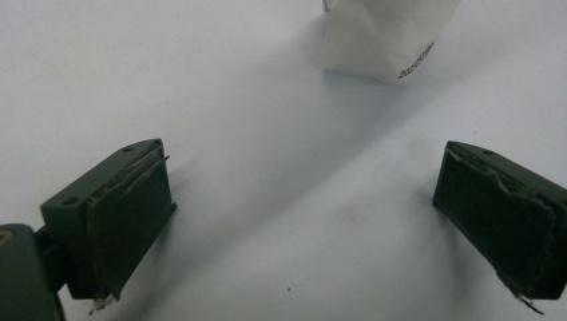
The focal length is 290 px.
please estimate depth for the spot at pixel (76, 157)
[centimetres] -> 10 cm.
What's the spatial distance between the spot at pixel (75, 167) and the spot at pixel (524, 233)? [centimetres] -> 13 cm.
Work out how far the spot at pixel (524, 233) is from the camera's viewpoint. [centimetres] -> 6 cm.
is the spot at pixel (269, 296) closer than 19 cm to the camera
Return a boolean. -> True
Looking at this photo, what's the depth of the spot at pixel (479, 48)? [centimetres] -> 13 cm.
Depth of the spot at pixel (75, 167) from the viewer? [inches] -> 4 in.
